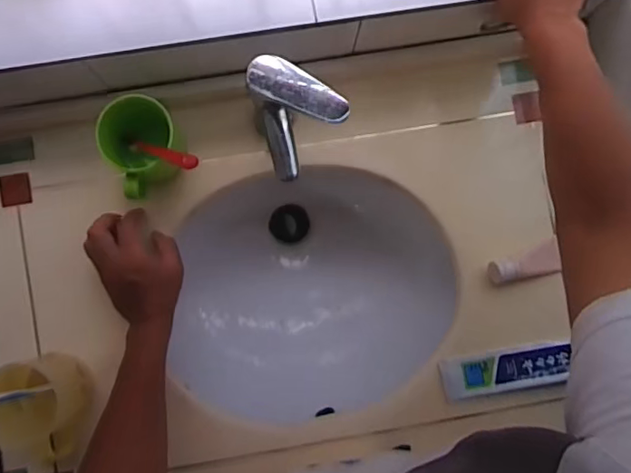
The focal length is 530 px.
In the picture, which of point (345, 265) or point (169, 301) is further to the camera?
point (345, 265)

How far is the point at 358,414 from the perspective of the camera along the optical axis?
2.284ft

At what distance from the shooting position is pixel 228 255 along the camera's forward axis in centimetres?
80.8

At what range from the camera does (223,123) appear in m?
0.698

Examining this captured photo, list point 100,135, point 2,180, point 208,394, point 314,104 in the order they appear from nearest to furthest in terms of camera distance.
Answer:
point 314,104, point 100,135, point 2,180, point 208,394

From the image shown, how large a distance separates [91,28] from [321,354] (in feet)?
1.769

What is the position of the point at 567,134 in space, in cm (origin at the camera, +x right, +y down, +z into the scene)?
(22.1, -9.0, 46.7)

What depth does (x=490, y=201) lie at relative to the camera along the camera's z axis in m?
0.682

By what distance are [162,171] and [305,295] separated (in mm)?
296

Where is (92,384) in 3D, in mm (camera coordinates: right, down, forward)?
(-263, 175, 628)

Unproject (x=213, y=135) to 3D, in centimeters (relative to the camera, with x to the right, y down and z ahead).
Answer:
(-13.3, -13.2, 69.5)

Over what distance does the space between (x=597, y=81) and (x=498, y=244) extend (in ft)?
0.826

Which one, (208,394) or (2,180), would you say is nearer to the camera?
(2,180)

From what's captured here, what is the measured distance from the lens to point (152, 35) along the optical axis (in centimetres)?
70.2

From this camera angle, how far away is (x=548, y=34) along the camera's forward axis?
499mm

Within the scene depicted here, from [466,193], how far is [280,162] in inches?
10.40

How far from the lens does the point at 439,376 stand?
2.190ft

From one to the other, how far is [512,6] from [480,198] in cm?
24.1

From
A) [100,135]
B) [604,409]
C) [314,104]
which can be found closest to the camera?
[604,409]

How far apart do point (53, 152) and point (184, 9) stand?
9.96 inches

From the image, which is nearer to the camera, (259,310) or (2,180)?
(2,180)

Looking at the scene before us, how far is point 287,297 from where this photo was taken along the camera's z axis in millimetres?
827

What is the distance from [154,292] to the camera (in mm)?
602
